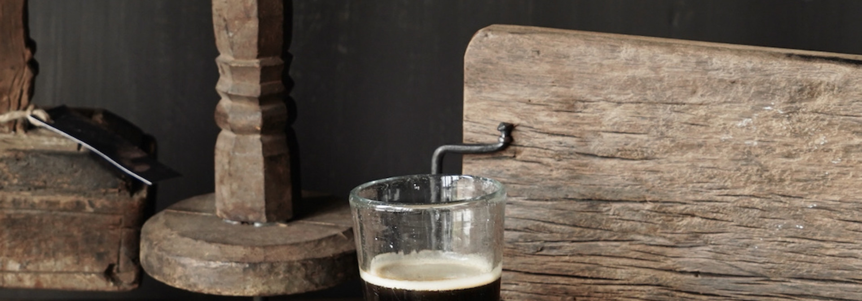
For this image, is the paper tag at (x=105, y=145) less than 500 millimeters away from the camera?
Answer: no
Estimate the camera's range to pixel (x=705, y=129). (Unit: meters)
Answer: 0.79
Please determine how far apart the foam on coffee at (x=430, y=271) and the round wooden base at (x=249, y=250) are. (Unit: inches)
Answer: 5
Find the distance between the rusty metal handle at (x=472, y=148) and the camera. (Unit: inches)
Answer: 32
